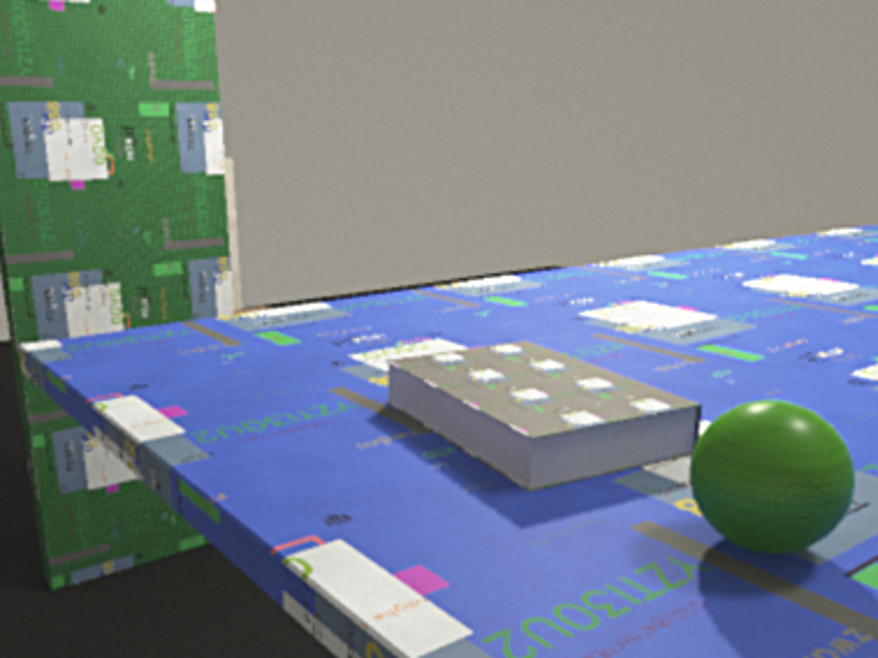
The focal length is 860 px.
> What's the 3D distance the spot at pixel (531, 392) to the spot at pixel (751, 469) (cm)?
19.2cm
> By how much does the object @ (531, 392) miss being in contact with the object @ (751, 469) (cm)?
6.9cm
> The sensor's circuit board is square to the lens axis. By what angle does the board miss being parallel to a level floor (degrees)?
77 deg
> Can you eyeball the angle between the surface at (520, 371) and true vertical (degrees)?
90 deg
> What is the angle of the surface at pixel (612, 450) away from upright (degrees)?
0 deg
